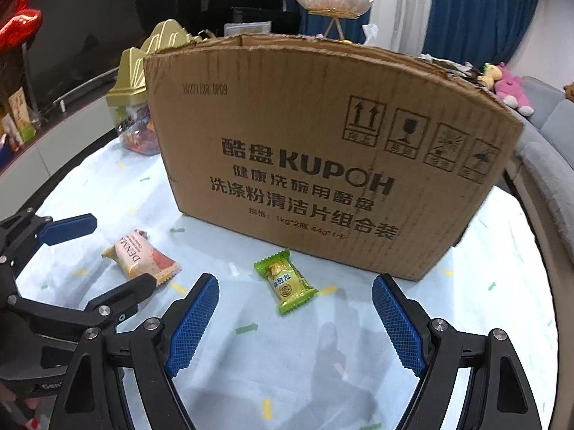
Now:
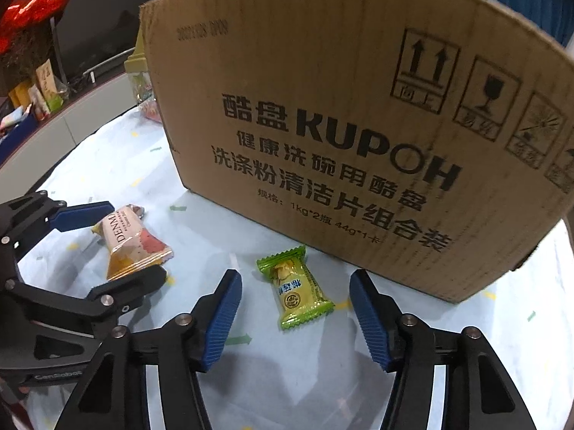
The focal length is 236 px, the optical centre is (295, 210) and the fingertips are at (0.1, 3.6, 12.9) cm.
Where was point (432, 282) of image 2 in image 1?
[392, 265]
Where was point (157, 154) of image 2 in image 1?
[147, 184]
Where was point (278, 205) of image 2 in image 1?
[266, 218]
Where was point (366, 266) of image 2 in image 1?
[338, 259]
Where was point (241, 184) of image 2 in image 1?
[235, 205]
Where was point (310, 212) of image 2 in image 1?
[291, 222]
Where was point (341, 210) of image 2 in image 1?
[314, 217]
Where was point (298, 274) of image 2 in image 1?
[287, 270]
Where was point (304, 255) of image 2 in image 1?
[289, 255]
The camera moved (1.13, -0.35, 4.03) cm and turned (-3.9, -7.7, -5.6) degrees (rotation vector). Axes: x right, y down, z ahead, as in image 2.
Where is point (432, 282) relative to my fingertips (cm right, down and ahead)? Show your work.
Match in image 1: (392, 265)
Lens distortion: too large to triangulate
Estimated depth ≈ 11.6 cm
Right of the camera ≈ 8.0 cm
Down from the camera ≈ 4.2 cm
Offset = (right, down, depth) - fingertips = (8.0, 4.2, 11.6) - (0.1, 3.6, 12.9) = (7.9, 0.6, -1.3) cm
Between the fingers? no
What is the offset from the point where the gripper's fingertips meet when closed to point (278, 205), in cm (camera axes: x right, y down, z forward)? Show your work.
Match in image 1: (266, 218)
Lens distortion: small
Corrected for the turn = (266, 218) rotated by (3.9, 7.7, 5.6) degrees = (298, 201)
Shift in x = 298 - 278 = 20 px
Pixels from centre = 298 - 295 = 3 px
Depth = (focal length · move right - pixels from centre · move ahead) / shift = (236 · 1.13 - 3 · 4.03) / 20 = (266.68 - 12.09) / 20 = 254.59 / 20 = 12.7 cm
Right of the camera = (x - centre x) · depth / focal length = (278 - 295) · 12.7 / 236 = -0.9 cm
Down from the camera = (y - centre y) · depth / focal length = (205 - 210) · 12.7 / 236 = -0.3 cm
Offset = (right, down, depth) - fingertips = (-0.9, -0.3, 12.7) - (0.1, 3.6, 12.9) = (-1.0, -3.9, -0.2) cm
Between the fingers? no
